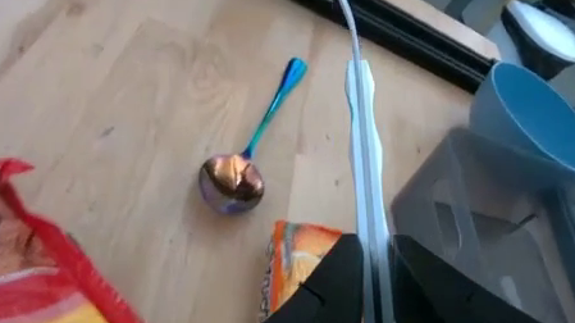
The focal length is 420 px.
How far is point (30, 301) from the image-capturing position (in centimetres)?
16.3

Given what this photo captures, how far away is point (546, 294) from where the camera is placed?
1.139 feet

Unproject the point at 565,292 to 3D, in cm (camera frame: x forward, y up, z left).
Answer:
(35.4, -12.3, -26.0)

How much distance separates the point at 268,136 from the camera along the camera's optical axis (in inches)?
12.77

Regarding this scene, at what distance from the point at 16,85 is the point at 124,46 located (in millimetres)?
78

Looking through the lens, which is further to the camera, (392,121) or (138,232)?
(392,121)

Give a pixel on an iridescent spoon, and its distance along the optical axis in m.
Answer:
(249, 153), 0.303 m

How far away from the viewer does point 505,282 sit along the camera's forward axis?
0.335 metres

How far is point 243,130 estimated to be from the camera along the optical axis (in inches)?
12.52

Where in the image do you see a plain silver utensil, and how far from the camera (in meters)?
(364,165), 0.109 meters

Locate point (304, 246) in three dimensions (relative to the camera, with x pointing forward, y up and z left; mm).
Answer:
(227, -47, -10)

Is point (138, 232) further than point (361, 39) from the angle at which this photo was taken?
No

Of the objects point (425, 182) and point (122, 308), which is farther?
point (425, 182)

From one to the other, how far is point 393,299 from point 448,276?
0.69 inches

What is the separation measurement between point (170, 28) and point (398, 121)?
0.224m

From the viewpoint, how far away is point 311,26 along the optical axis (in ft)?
1.444

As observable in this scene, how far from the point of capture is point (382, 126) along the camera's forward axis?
0.393 m

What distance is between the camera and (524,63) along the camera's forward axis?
175.0 cm

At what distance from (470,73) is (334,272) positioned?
49.4 cm
